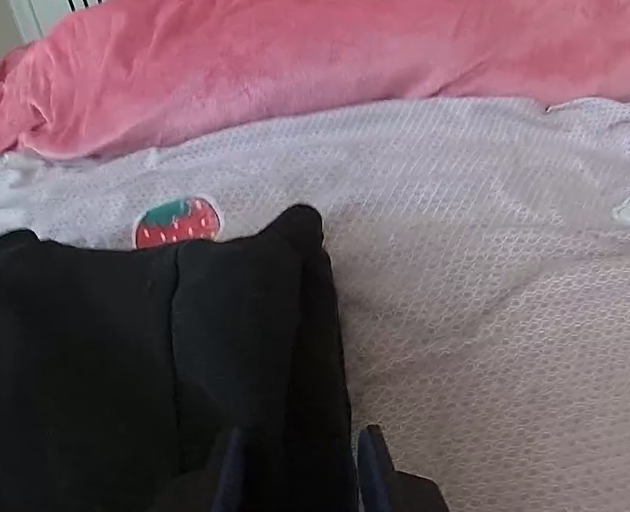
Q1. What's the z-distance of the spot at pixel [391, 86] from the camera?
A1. 13 inches

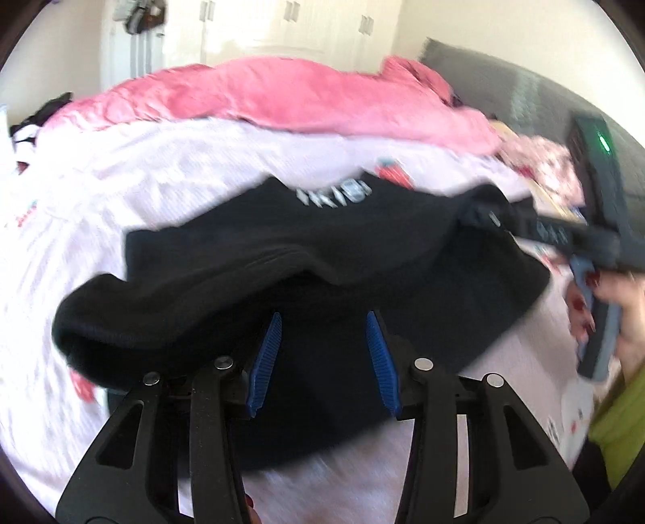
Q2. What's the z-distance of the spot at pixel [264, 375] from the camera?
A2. 3 inches

